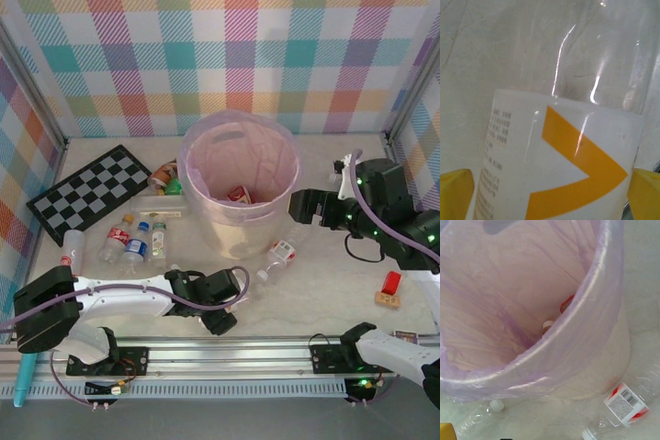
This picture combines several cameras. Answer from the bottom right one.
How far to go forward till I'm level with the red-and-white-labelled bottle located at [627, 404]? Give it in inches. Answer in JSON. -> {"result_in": 8.2}
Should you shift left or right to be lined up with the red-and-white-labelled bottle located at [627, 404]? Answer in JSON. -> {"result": "right"}
